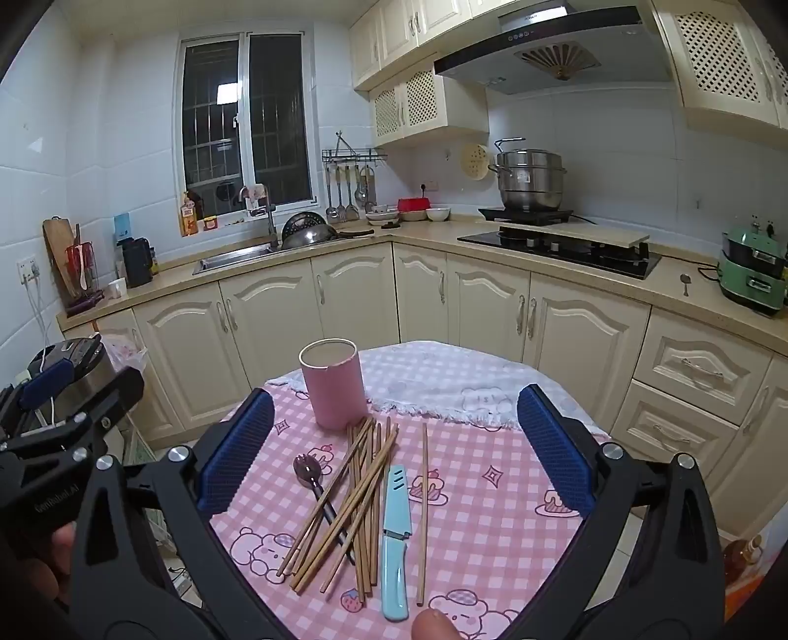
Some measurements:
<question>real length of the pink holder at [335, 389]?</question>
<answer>About 0.134 metres</answer>
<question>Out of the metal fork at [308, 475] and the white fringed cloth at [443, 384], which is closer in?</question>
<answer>The metal fork</answer>
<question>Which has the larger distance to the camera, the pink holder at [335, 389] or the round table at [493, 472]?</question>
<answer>The pink holder</answer>
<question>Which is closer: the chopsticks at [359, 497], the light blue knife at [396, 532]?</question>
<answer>The light blue knife</answer>
